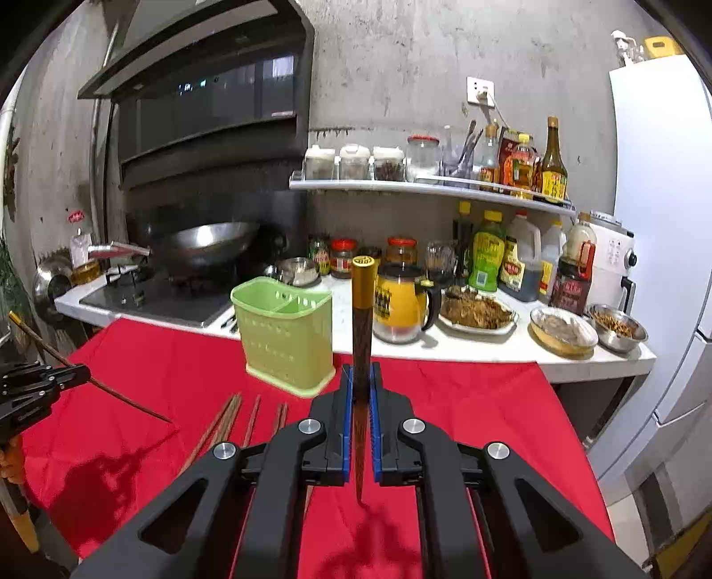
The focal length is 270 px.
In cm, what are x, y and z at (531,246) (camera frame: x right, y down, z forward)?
(49.8, -16.7, 66.6)

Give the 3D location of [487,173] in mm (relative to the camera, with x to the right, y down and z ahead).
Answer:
(340, -344, 609)

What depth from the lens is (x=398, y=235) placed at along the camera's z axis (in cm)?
81.0

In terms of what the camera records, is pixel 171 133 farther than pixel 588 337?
Yes

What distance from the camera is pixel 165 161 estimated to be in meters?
0.74

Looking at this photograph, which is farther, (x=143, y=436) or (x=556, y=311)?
(x=556, y=311)

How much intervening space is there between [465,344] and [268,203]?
709 mm

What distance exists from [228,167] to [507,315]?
3.087 ft

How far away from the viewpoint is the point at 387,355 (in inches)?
18.83

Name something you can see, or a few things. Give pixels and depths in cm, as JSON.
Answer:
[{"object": "red-clothed worktop", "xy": [467, 401], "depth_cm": 36.4}]

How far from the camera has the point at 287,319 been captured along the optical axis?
0.33 meters

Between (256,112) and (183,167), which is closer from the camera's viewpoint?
(256,112)

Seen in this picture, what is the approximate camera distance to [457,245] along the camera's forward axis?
746mm

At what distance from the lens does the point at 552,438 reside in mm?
277

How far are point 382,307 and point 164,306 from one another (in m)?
0.57

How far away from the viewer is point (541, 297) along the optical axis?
2.300ft

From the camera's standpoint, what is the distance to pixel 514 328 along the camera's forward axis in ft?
1.88

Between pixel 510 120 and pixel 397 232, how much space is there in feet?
1.72
